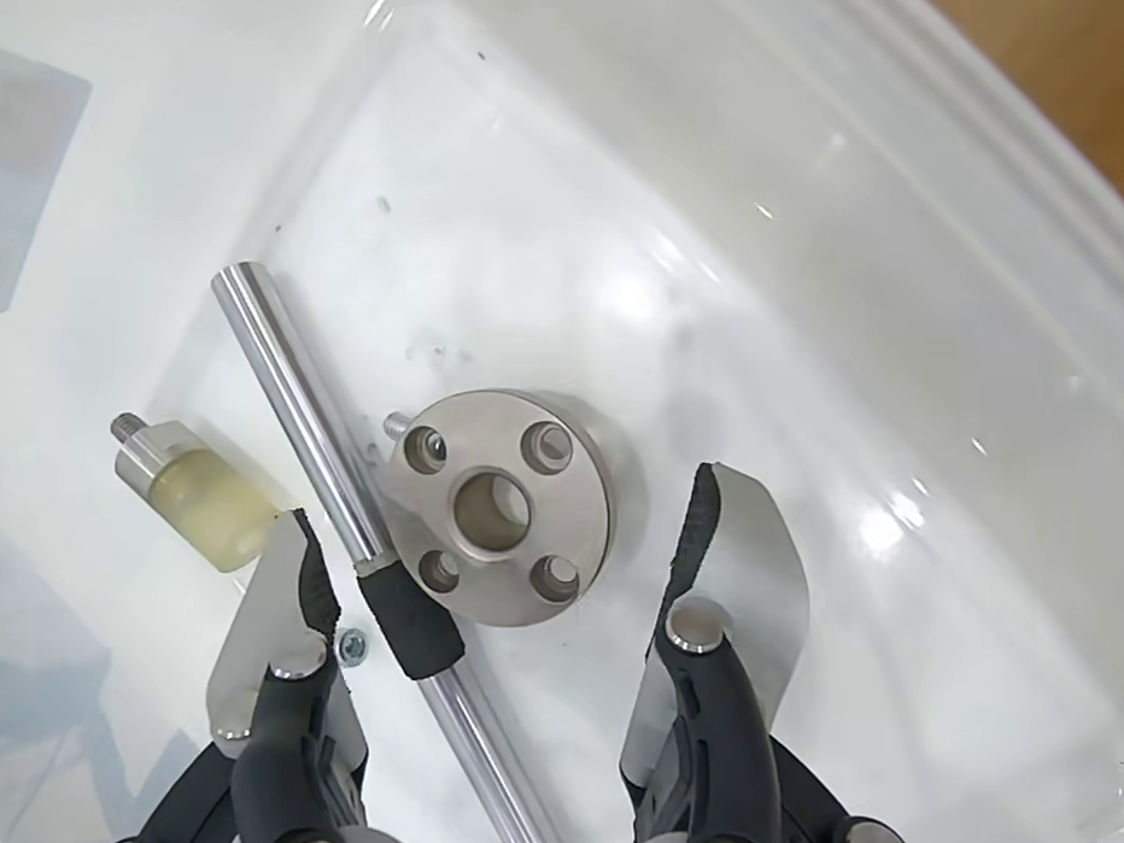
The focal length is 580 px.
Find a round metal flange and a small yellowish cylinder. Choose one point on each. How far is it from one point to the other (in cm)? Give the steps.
Round metal flange: at (502, 503), depth ≈ 14.9 cm
Small yellowish cylinder: at (189, 487), depth ≈ 17.2 cm
Offset in the image plane ≈ 9.2 cm
Depth offset = 17.2 − 14.9 = 2.3 cm
Distance = √(offset in the image plane² + depth offset²) = √(9.2² + 2.3²) = 9.5 cm
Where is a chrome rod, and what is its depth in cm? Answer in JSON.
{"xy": [334, 478], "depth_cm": 16.4}
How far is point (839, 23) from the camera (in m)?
0.106
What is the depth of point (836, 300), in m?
0.120
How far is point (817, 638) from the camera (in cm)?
14.1
